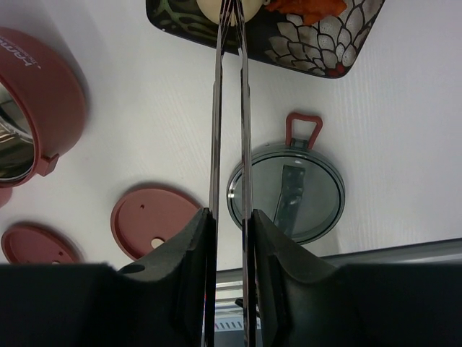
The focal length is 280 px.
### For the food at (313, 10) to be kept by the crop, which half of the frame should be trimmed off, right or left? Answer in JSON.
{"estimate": "left"}

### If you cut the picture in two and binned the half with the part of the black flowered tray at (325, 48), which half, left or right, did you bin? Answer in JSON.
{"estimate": "right"}

